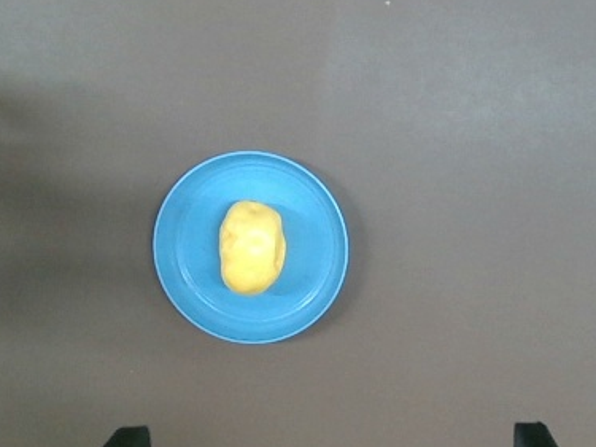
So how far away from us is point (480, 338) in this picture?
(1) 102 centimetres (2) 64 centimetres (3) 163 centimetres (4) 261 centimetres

2

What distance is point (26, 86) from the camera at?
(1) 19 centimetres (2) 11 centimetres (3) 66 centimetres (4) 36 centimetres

3

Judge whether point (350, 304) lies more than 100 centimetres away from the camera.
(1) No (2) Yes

1

